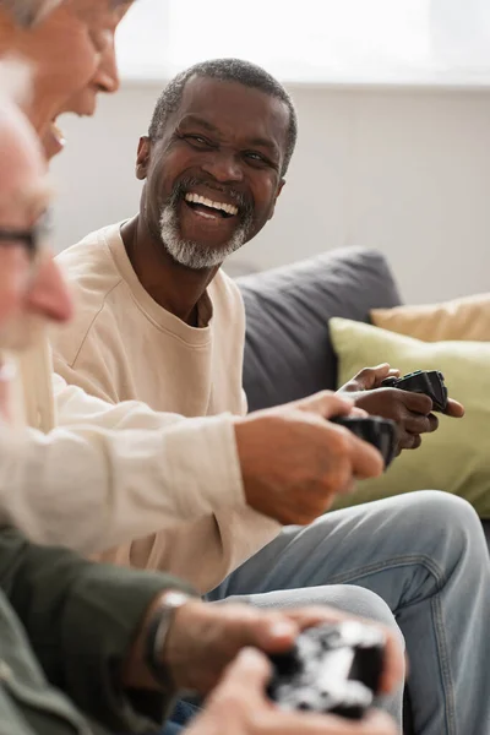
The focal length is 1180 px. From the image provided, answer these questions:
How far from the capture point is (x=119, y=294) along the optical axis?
5.39 feet

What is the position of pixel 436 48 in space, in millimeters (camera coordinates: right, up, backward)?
(535, 890, -3297)

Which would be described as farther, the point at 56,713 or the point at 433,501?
the point at 433,501

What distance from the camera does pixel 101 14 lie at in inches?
44.9

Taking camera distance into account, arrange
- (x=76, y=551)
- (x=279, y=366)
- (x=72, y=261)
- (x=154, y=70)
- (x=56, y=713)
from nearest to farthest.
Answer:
(x=56, y=713)
(x=76, y=551)
(x=72, y=261)
(x=279, y=366)
(x=154, y=70)

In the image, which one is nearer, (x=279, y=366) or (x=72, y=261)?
(x=72, y=261)

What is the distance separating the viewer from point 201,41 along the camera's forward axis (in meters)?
3.20

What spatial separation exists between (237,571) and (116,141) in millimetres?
1755

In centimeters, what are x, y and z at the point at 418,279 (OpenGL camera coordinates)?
(52, 26, -351)

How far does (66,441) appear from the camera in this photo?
105cm

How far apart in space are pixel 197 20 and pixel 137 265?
166 cm

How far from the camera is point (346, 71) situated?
329cm

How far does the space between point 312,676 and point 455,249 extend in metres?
2.83

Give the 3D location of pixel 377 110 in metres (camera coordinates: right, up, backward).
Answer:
(0.38, 0.74, -3.38)

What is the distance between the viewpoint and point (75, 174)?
10.6 feet

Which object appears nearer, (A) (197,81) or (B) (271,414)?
(B) (271,414)

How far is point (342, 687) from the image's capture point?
77 centimetres

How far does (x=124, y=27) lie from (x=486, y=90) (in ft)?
3.40

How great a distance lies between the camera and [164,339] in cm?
168

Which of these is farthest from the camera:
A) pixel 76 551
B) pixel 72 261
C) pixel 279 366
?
pixel 279 366

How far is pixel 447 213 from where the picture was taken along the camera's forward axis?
137 inches

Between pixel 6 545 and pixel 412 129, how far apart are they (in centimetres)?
265

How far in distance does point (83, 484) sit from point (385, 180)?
8.38 ft
